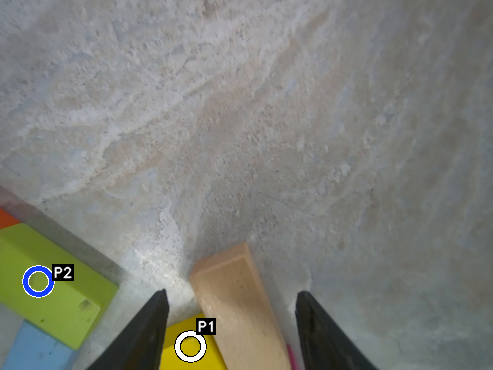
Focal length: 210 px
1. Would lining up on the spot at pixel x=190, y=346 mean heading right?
No
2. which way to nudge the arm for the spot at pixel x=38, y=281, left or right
left
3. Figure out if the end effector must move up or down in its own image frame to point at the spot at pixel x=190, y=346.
down
